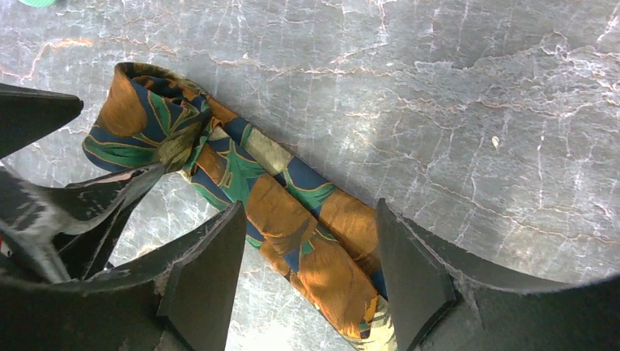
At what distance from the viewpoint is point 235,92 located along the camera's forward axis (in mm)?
247

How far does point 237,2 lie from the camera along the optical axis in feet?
0.81

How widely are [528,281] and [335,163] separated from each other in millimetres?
151

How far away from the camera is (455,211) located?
18.5 cm

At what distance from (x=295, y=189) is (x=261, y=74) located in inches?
3.30

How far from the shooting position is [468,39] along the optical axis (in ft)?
0.59

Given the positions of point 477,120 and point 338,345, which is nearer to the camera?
point 477,120

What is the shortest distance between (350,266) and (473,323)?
135mm

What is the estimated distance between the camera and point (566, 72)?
0.16 meters

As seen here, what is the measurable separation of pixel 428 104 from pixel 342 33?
0.227 feet

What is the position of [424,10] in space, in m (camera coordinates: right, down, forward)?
(0.063, -0.091, 0.190)

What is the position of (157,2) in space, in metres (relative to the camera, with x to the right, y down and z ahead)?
(-0.124, -0.141, 0.282)

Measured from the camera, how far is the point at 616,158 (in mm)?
155

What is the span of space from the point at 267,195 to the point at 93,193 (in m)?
0.10

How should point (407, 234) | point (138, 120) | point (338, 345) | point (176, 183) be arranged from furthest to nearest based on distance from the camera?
point (176, 183) > point (338, 345) > point (138, 120) > point (407, 234)

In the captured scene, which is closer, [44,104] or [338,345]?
[44,104]

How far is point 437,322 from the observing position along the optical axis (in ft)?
0.26

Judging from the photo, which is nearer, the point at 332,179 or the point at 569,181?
the point at 569,181

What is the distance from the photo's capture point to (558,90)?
0.537ft

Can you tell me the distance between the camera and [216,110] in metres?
0.25

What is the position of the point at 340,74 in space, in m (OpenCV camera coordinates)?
(0.019, -0.062, 0.213)

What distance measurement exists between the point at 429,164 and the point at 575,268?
0.271 feet

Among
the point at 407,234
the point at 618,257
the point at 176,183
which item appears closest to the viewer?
the point at 407,234
